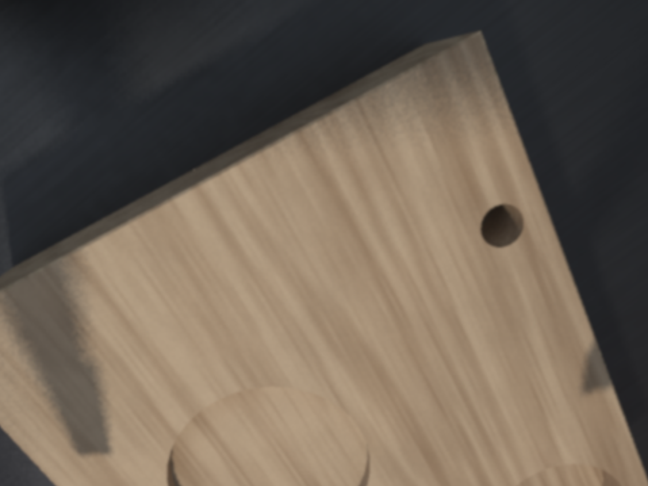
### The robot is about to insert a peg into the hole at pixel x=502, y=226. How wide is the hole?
1 centimetre

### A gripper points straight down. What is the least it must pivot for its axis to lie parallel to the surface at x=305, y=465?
90 degrees

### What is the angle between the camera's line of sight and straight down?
17 degrees

